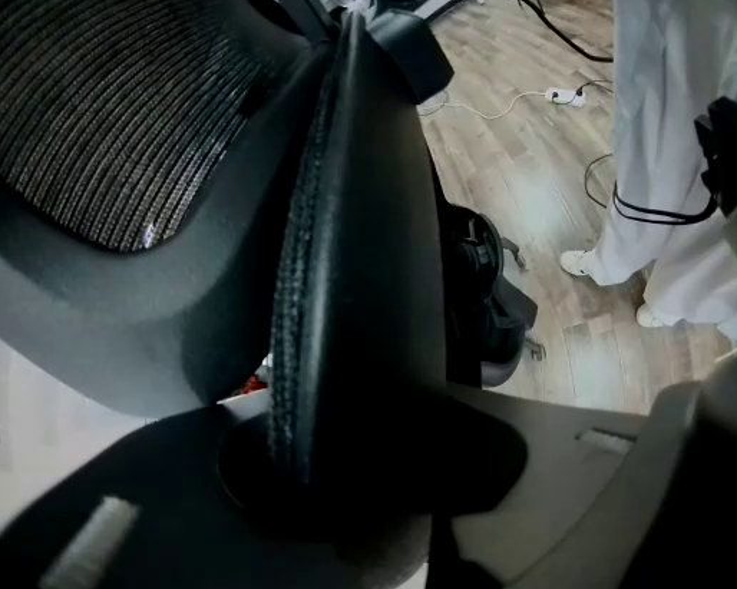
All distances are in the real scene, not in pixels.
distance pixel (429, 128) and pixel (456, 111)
23.9 centimeters
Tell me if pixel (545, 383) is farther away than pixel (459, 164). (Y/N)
N
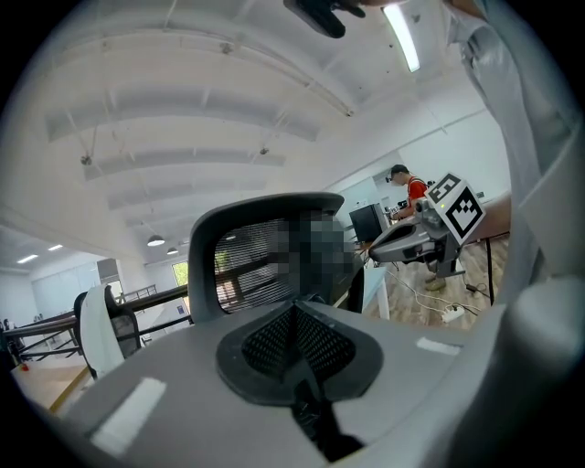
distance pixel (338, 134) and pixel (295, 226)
400.9 centimeters
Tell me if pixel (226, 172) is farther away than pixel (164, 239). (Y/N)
N
